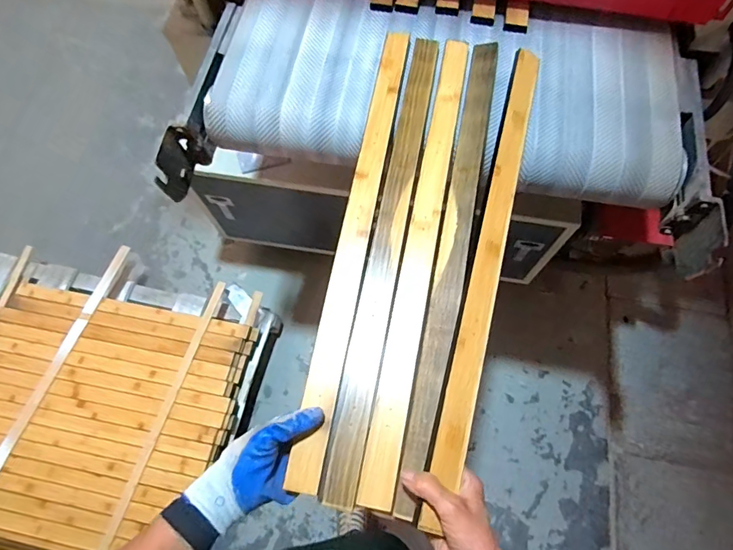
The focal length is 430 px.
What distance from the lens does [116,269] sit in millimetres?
1392

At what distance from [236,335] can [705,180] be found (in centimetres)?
116.0

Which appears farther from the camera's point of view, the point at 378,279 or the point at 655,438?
the point at 655,438

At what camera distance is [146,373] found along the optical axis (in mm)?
1264

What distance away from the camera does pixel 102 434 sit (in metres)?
1.228

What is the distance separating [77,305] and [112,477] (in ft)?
1.774

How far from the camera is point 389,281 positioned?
55.2 centimetres

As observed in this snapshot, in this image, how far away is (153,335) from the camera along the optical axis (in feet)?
4.287

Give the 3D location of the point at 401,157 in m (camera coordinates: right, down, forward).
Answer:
(0.053, -0.174, 0.634)

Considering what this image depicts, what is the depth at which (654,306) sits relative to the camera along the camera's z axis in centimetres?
147.4

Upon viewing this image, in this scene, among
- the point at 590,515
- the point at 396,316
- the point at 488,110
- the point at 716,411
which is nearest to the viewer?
the point at 396,316

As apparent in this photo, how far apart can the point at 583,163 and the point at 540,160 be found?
6.9cm

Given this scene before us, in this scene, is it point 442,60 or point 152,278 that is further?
point 152,278

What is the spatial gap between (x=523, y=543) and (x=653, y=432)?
1.805 feet

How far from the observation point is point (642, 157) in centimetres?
65.6

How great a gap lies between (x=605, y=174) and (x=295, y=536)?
4.130 feet

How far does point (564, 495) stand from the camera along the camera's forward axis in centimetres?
128.4

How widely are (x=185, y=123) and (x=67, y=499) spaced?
108.4cm

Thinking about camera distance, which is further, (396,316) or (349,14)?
(349,14)

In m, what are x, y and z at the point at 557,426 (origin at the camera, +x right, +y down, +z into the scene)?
(0.617, 0.487, 1.364)

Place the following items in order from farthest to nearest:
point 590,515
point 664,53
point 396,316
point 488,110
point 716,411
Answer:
point 716,411 → point 590,515 → point 664,53 → point 488,110 → point 396,316

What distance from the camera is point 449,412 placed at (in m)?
0.474

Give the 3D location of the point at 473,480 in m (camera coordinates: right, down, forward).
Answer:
(0.115, 0.218, 0.456)
